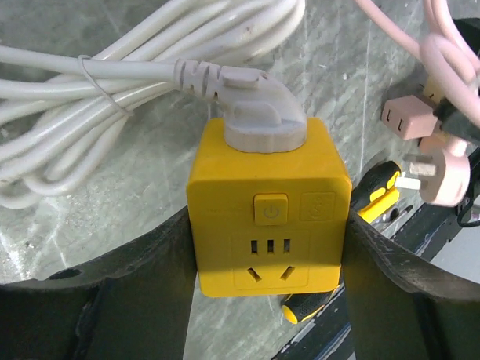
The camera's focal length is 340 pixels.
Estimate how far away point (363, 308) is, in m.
0.105
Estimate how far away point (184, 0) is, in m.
0.166
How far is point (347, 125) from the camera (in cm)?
31.3
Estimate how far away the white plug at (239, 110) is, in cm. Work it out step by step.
True size ≈ 3.0 cm
Endpoints: (234, 148), (245, 68)
Size in pixels = √((245 - 234)² + (148 - 68)²) = 81 px
Distance = focal length · true size / size in pixels = 340 · 3.0 / 81 = 12.6 cm
